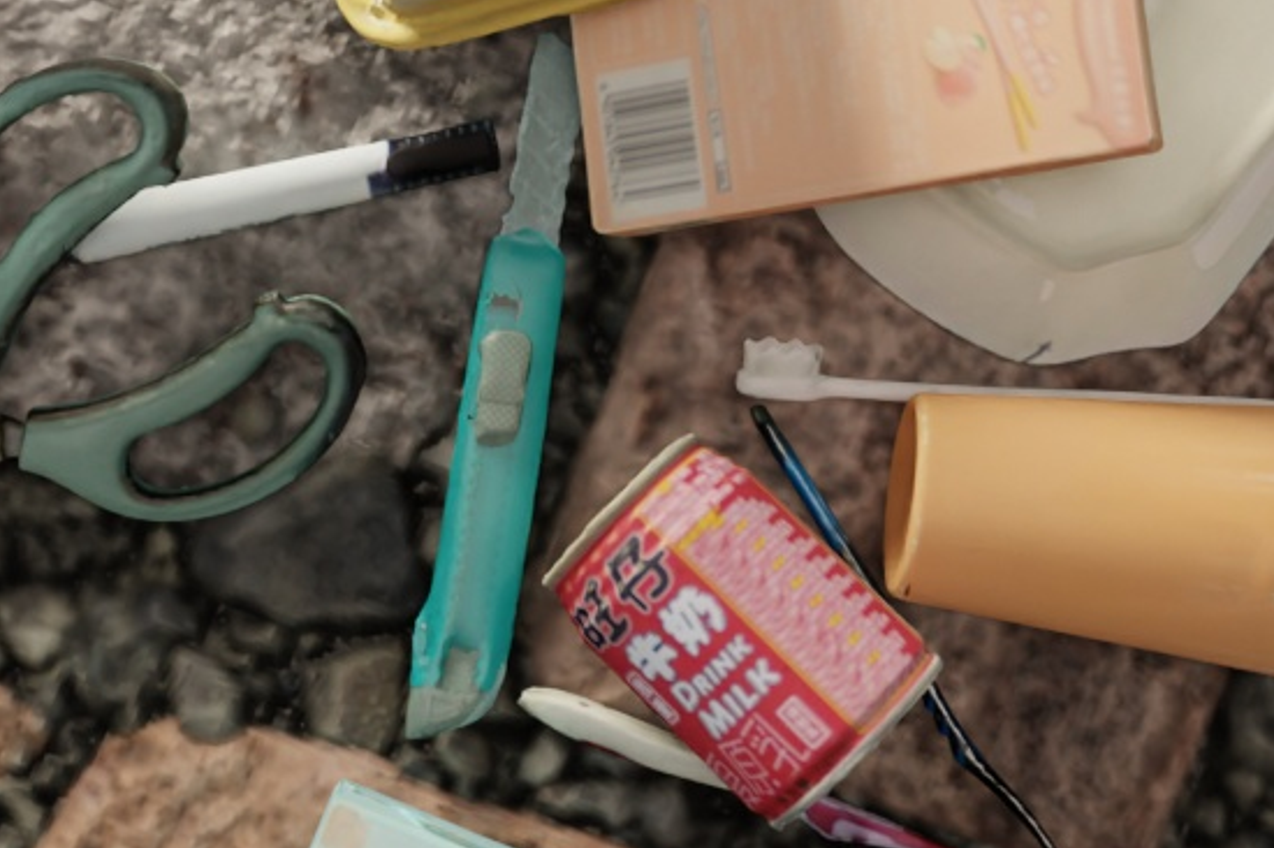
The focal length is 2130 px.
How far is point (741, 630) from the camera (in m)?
0.551
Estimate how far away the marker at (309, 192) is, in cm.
61.3
